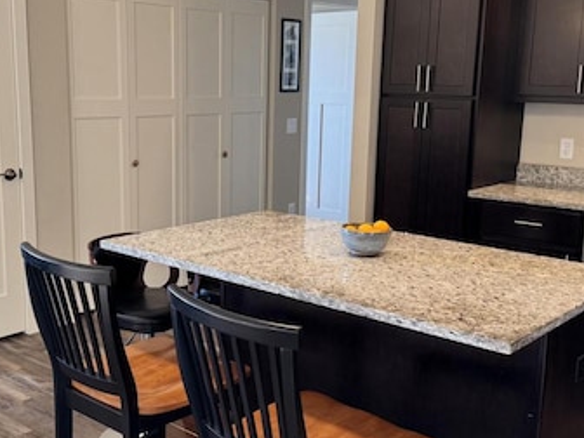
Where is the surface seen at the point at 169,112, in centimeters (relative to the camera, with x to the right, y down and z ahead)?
(-79, -69, 485)

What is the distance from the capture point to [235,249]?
8.05 ft

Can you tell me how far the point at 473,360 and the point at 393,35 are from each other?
8.30 ft

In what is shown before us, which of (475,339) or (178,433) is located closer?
(475,339)

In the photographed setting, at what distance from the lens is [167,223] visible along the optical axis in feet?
16.4

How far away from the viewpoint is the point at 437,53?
406 centimetres

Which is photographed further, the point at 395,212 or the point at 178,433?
the point at 395,212

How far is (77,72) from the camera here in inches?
169

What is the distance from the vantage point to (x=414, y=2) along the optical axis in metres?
4.12

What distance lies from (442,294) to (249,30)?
3.69 meters

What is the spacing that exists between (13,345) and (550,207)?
291 centimetres

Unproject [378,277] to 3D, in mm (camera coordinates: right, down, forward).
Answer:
(243, 166, 2176)

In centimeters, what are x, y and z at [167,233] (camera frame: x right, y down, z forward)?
(-45, 5, 268)

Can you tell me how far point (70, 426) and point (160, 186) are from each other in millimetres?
2833

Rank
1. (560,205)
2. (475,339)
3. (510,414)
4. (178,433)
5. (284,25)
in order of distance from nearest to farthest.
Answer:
(475,339)
(510,414)
(178,433)
(560,205)
(284,25)

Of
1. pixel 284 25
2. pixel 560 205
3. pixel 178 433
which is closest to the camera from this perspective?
pixel 178 433

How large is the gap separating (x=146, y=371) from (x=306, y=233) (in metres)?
0.83

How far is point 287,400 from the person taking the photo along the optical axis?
1543mm

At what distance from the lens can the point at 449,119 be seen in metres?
4.06

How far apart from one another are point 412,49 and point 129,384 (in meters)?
2.79

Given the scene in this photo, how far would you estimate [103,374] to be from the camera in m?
2.00

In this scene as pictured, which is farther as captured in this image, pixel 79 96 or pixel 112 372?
pixel 79 96

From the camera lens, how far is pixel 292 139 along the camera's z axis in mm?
5799
